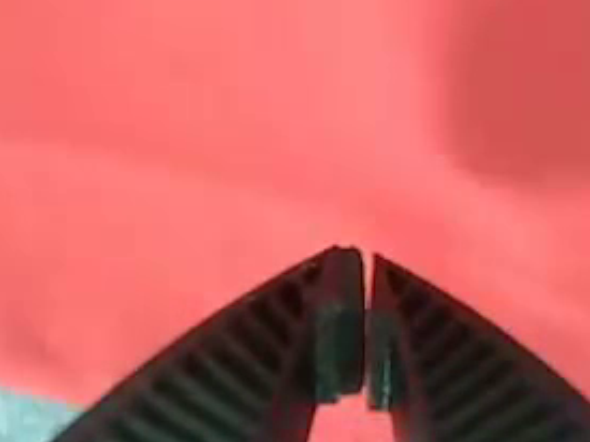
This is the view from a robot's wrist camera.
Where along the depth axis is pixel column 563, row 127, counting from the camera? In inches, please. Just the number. 6.0
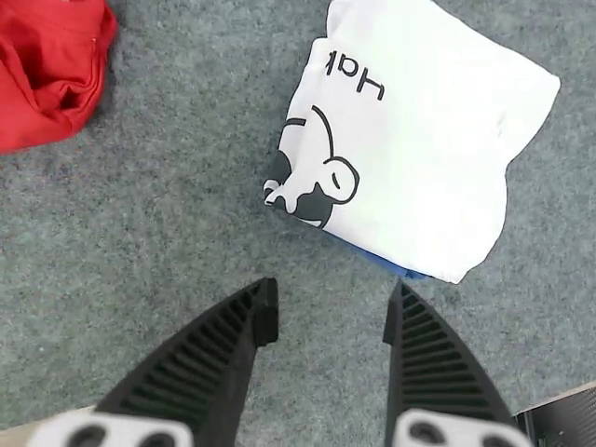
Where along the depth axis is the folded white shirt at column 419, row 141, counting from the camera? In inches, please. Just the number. 10.0
